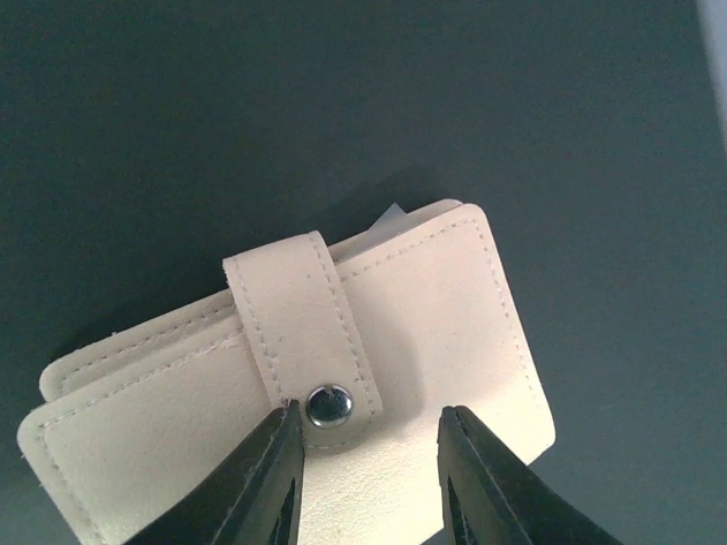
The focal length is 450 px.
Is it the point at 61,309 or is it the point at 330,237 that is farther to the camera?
the point at 330,237

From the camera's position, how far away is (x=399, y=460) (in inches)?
4.12

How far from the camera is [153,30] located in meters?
0.094

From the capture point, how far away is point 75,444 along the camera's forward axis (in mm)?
82

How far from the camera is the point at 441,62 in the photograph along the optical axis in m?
0.122

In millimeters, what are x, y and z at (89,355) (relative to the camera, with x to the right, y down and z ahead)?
(-56, 17, 91)

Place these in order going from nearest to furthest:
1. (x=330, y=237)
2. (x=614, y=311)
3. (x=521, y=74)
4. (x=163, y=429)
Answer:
(x=163, y=429) < (x=330, y=237) < (x=521, y=74) < (x=614, y=311)

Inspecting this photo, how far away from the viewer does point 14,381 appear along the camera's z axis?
0.290ft

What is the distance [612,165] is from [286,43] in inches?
4.44

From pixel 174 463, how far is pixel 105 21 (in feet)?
0.297

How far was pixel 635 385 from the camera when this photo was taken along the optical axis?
163 millimetres

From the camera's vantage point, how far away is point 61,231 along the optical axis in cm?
9.0

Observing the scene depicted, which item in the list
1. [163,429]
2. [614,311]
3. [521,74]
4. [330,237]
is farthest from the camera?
[614,311]

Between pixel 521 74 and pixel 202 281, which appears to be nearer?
pixel 202 281

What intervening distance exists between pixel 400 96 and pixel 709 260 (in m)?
0.144

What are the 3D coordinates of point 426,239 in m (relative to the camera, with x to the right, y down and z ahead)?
(0.015, -0.008, 0.106)

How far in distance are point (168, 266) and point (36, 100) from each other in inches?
1.60

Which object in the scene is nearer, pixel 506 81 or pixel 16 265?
pixel 16 265

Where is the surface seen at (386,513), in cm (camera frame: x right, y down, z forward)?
(0.5, 5.6, 10.4)

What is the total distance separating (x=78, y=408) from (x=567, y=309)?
5.37 inches

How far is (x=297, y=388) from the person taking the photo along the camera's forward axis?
9.4cm

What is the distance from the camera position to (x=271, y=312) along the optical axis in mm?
92
